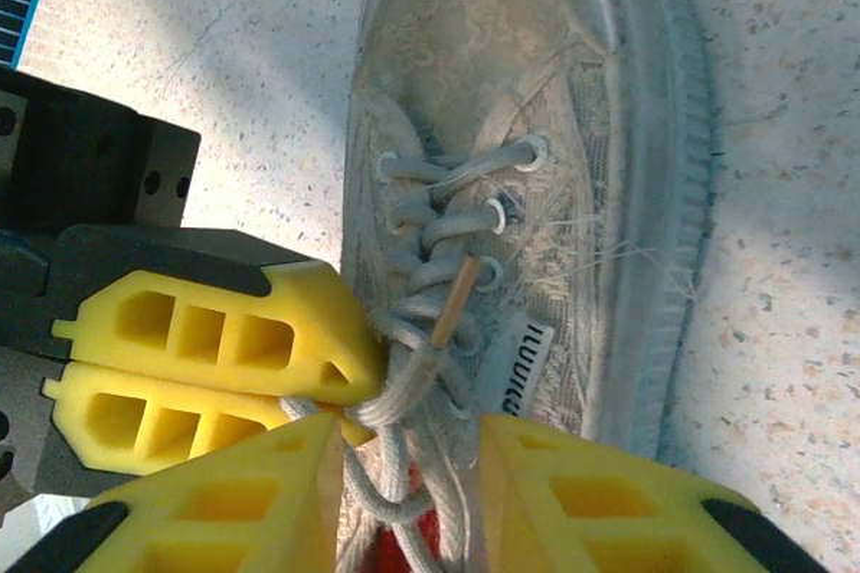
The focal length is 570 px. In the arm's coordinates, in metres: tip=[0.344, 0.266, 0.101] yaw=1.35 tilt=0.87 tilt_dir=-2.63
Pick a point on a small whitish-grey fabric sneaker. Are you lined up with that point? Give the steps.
Small whitish-grey fabric sneaker: at (543, 69)
Going straight down, the gripper lands at: (532, 406)
Error right in the image ≈ 0.008 m
Error up in the image ≈ 0.078 m
Image right, in the arm's axes = (cos(yaw), sin(yaw)) = (cos(1.35), sin(1.35)) = (0.219, 0.976)
Image up, in the arm's axes = (-sin(yaw), cos(yaw)) = (-0.976, 0.219)
Move = error right * image right + error up * image up = 0.008 * (0.219, 0.976) + 0.078 * (-0.976, 0.219) = (-0.074, 0.025) m
New position = tip + move = (0.344, 0.266) + (-0.074, 0.025) = (0.270, 0.291) m
Length of the move = sqrt((-0.074)^2 + 0.025^2) = 0.078 m
Lined up (within 0.02 m)? 0.078 >= 0.02, so no
